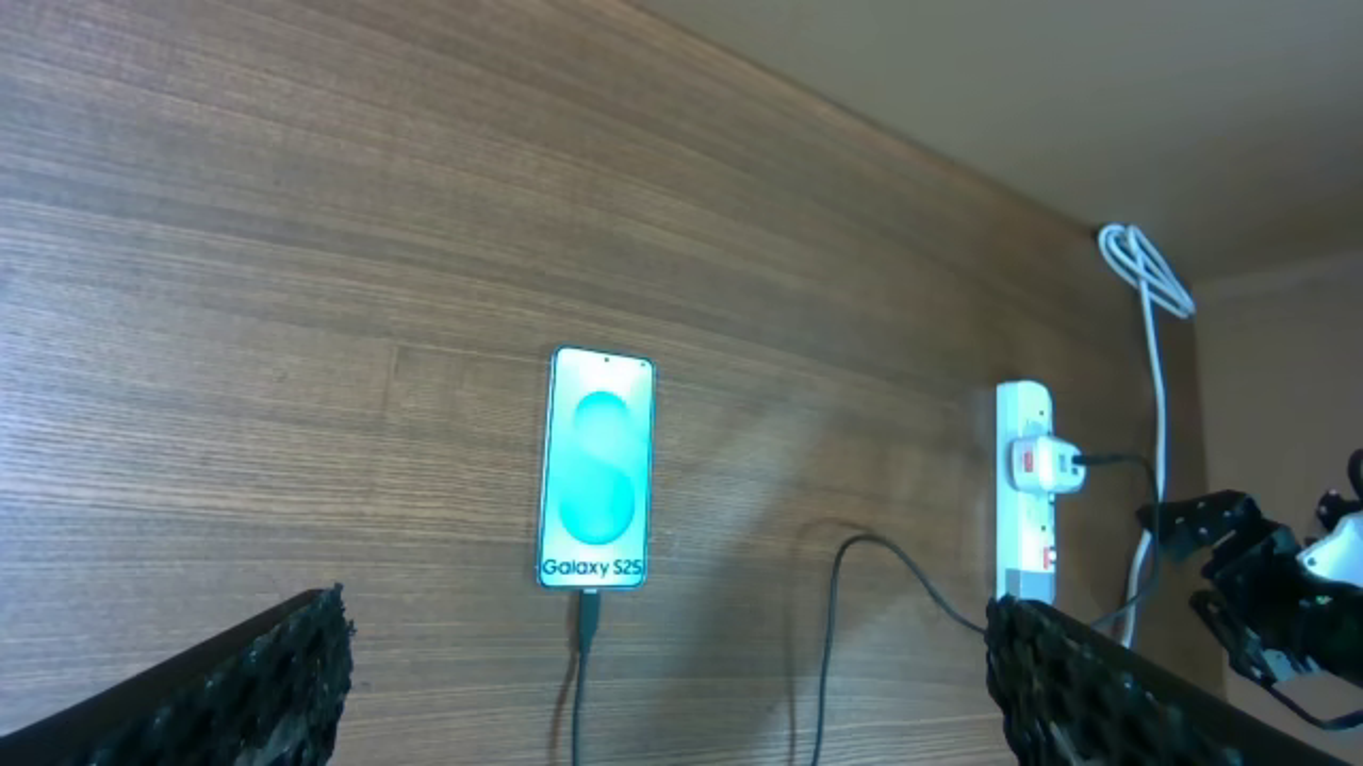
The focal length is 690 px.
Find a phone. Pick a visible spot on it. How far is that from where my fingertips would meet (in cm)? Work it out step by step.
Where the fingertips would meet: at (676, 628), depth ≈ 9.5 cm
Phone: at (599, 424), depth ≈ 43.4 cm
Ahead = object depth - fingertip depth = 43.4 - 9.5 = 33.9 cm
Right of the fingertips ≈ -5.1 cm
Down from the fingertips ≈ -0.9 cm
Distance = √(ahead² + right² + down²) = √(33.9² + (-5.1)² + (-0.9)²) = 34.3 cm
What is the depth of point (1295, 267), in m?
0.812
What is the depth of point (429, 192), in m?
0.409
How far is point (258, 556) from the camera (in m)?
0.337
